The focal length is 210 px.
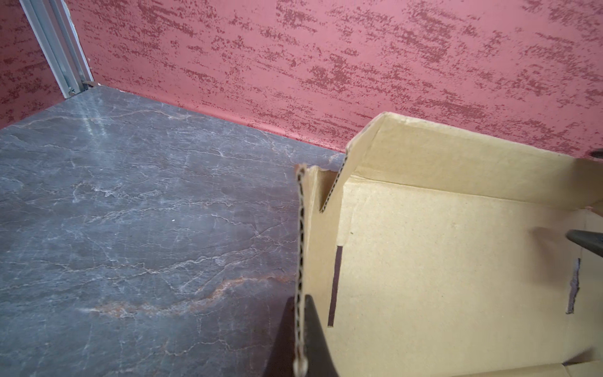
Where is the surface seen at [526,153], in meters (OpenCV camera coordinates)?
(0.138, -0.019, 0.128)

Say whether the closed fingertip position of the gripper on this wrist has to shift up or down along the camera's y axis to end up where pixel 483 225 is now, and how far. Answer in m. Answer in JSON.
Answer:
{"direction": "up", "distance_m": 0.024}

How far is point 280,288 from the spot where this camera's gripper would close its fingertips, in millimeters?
125

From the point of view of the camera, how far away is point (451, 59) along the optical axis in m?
0.325

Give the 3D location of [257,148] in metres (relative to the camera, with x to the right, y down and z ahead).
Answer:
(-0.071, -0.061, 0.357)

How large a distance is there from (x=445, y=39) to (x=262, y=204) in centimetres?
34.5

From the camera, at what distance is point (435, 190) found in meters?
0.156

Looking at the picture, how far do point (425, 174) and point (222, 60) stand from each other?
0.355 m

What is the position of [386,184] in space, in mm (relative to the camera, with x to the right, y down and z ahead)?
(61, -2, 149)

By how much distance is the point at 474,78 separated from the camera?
13.28 inches

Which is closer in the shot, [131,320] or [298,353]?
[298,353]

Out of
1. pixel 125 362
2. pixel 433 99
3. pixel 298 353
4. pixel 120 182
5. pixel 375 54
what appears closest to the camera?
pixel 298 353

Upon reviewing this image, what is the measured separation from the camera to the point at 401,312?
0.140m

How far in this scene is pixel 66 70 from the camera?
35.6cm

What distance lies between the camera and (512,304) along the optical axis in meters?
0.157

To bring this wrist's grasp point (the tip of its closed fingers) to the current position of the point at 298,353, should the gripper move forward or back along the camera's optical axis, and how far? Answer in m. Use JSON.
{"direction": "back", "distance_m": 0.031}

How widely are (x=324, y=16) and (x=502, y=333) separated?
378 millimetres

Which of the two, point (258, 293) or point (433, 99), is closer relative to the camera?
point (258, 293)

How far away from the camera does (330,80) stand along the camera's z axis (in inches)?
14.16

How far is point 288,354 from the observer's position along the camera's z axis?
0.063 meters

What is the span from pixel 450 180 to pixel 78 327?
28.7cm

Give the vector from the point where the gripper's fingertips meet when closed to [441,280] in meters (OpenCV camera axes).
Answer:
(0.101, 0.011, 0.055)

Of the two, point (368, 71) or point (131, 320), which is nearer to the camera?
point (131, 320)

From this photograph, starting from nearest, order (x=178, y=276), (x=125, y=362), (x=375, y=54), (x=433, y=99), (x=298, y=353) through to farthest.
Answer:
(x=298, y=353) → (x=125, y=362) → (x=178, y=276) → (x=375, y=54) → (x=433, y=99)

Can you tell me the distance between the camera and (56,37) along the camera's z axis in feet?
1.084

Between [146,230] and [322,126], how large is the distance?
322 millimetres

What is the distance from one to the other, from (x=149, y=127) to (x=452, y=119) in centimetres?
51.2
